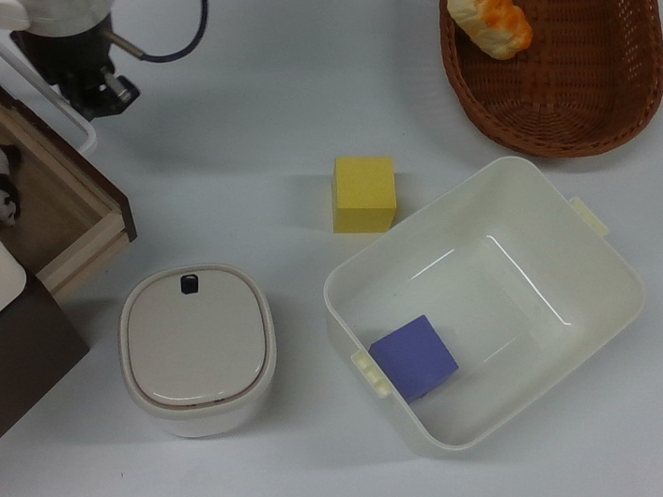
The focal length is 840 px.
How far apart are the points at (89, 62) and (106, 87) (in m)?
0.04
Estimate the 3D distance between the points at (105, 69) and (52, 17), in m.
0.11
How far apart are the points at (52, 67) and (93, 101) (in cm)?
8.6
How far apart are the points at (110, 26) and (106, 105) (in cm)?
7.9
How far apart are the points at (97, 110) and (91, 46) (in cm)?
9.7
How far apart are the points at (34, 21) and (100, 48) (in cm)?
7.2
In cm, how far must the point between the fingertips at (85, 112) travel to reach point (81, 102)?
5.1
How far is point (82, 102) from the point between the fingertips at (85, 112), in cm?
5.1
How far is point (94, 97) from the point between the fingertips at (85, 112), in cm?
5.7
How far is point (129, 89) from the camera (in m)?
0.72
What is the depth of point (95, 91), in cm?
75.7
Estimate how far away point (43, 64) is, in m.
0.67
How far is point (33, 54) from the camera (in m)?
0.67
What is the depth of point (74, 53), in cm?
65.4
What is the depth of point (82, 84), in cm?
72.5
